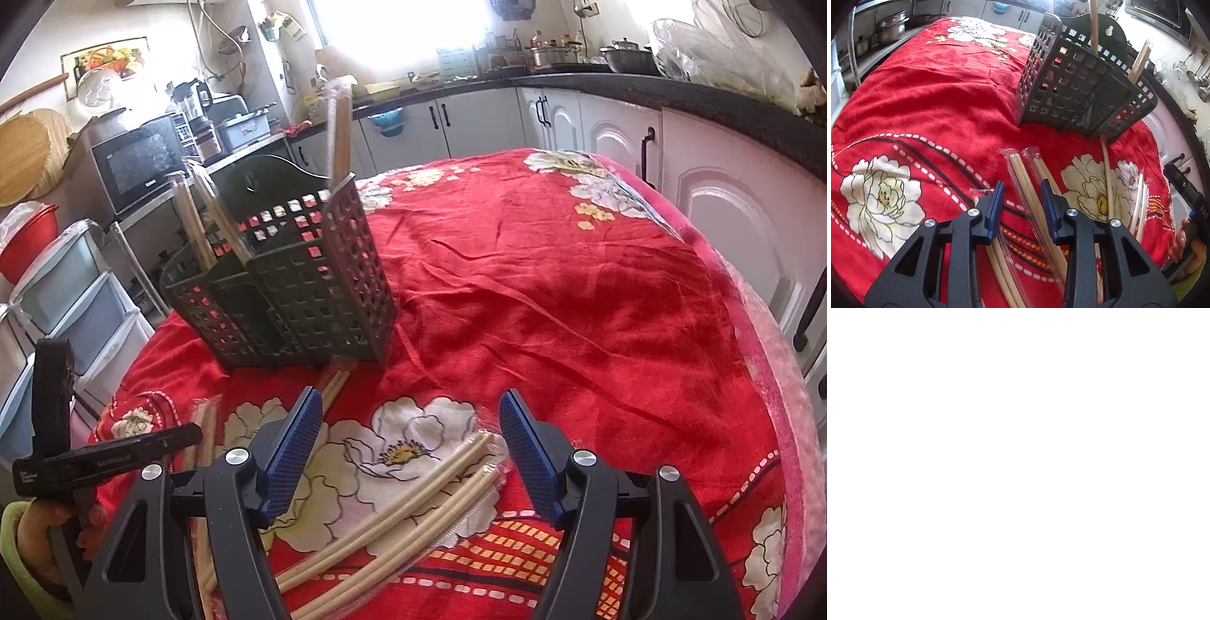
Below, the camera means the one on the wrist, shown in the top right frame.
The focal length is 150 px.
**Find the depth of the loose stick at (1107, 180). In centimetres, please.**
It's about 16.2 centimeters away.

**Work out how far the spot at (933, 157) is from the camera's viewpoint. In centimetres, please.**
It's 11.1 centimeters away.

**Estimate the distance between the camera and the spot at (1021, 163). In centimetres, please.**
Looks like 13.2 centimeters.

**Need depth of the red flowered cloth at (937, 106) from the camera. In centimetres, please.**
It's about 13.7 centimeters away.

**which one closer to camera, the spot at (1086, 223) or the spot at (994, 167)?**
Closer: the spot at (1086, 223)

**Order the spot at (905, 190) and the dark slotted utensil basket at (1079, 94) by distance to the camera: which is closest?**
The spot at (905, 190) is closer to the camera.

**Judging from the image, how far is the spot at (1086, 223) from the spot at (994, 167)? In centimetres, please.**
Looks like 8.7 centimeters.

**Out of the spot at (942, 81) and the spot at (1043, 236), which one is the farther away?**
The spot at (942, 81) is further.

